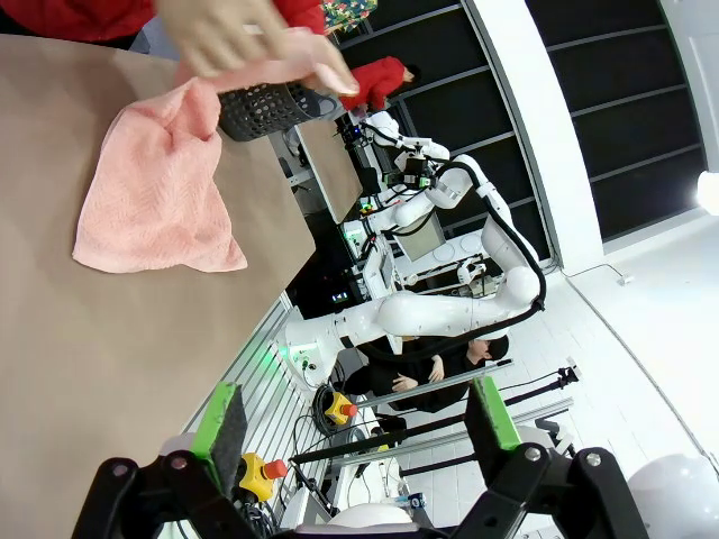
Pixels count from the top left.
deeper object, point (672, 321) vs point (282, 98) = point (672, 321)
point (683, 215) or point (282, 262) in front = point (282, 262)
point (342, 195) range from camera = 7.6 ft
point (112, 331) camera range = 1.4 ft
